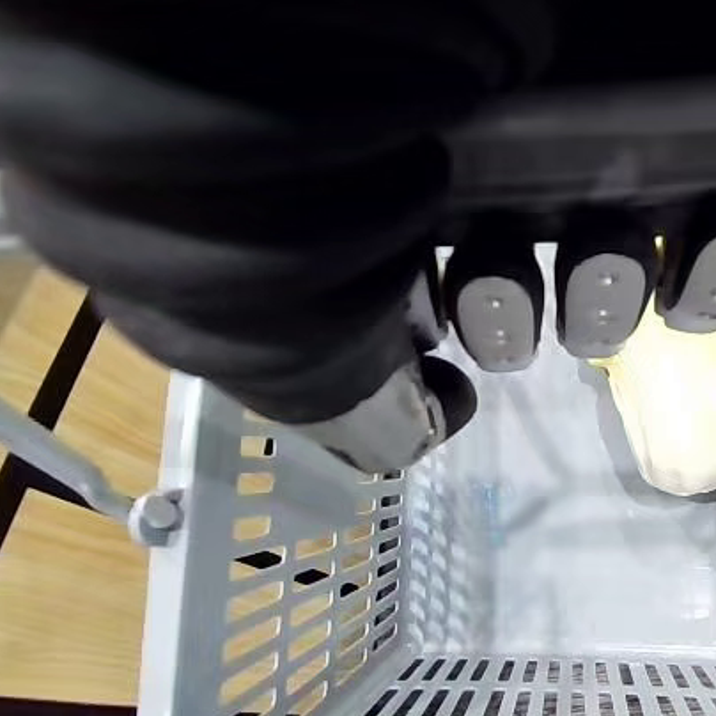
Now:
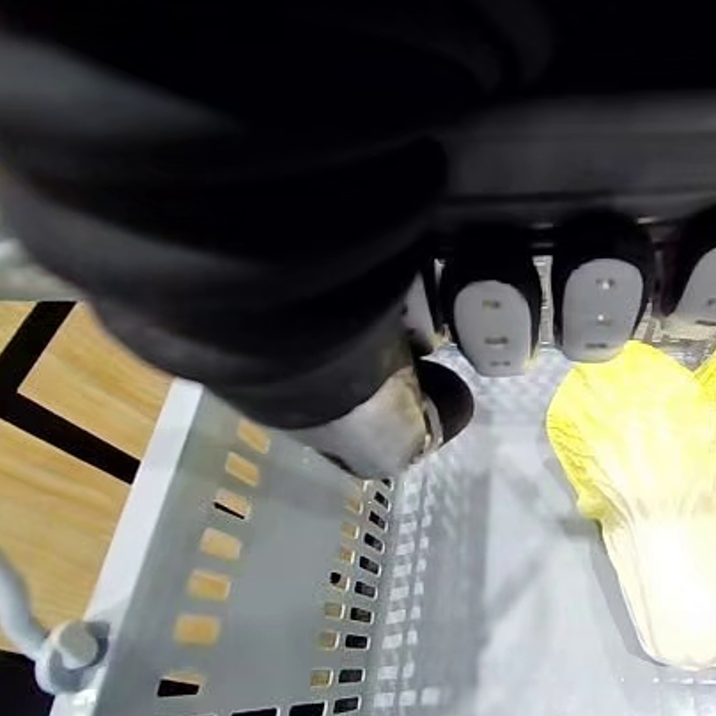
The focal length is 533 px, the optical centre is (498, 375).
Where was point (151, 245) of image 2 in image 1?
on the gripper
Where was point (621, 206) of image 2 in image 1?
on the gripper
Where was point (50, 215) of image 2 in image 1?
on the gripper
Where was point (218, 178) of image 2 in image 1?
on the gripper
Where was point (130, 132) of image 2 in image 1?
on the gripper
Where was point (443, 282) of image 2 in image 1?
on the gripper
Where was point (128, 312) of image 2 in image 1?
on the gripper
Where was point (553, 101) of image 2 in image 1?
on the gripper
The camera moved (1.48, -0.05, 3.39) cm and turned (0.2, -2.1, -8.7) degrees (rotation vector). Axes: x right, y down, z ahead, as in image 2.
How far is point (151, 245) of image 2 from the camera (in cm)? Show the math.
In image 1: it moves with the camera, so can't triangulate
Depth by eye ≈ 4.6 cm
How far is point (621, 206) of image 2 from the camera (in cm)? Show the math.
In image 1: it moves with the camera, so can't triangulate
Depth by eye ≈ 7.3 cm
